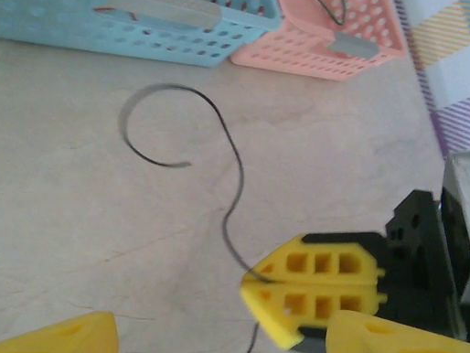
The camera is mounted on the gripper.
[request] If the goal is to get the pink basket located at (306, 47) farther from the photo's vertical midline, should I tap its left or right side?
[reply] left
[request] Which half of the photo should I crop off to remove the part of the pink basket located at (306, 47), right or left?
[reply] right
